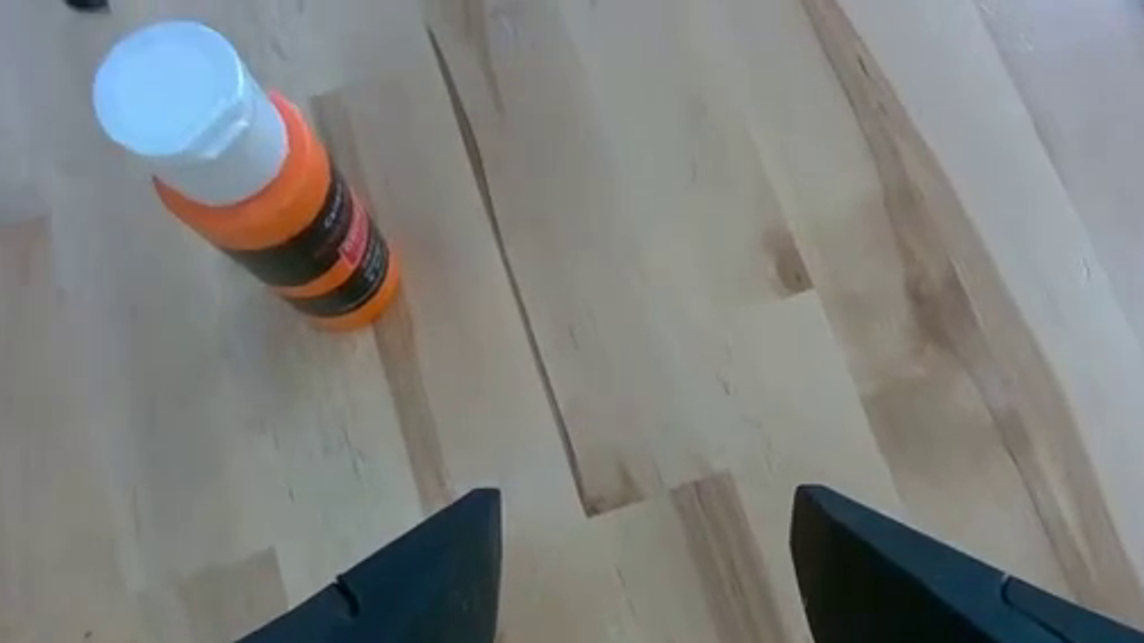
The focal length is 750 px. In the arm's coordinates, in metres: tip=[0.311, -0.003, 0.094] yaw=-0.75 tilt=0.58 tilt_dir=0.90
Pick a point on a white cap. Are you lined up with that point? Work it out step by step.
White cap: pixel (180, 105)
Spot straight below the gripper: (648, 543)
Gap right in the image ~ -0.083 m
Gap up in the image ~ 0.072 m
Image right, in the arm's axes = (cos(yaw), sin(yaw)) = (cos(-0.75), sin(-0.75)) = (0.732, -0.682)
Image up, in the arm's axes = (-sin(yaw), cos(yaw)) = (0.682, 0.732)
Move = gap right * image right + gap up * image up = -0.083 * (0.732, -0.682) + 0.072 * (0.682, 0.732) = (-0.012, 0.109) m
New position = tip + move = (0.311, -0.003) + (-0.012, 0.109) = (0.299, 0.106) m
Distance to move = sqrt((-0.012)**2 + 0.109**2) = 0.110 m
Lined up (within 0.02 m)? 0.110 >= 0.02, so no
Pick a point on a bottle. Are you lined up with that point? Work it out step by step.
Bottle: pixel (251, 187)
Spot straight below the gripper: (648, 543)
Gap right in the image ~ -0.078 m
Gap up in the image ~ 0.064 m
Image right, in the arm's axes = (cos(yaw), sin(yaw)) = (cos(-0.75), sin(-0.75)) = (0.732, -0.682)
Image up, in the arm's axes = (-sin(yaw), cos(yaw)) = (0.682, 0.732)
Move = gap right * image right + gap up * image up = -0.078 * (0.732, -0.682) + 0.064 * (0.682, 0.732) = (-0.013, 0.100) m
New position = tip + move = (0.311, -0.003) + (-0.013, 0.100) = (0.298, 0.097) m
Distance to move = sqrt((-0.013)**2 + 0.100**2) = 0.101 m
Lined up (within 0.02 m)? 0.101 >= 0.02, so no
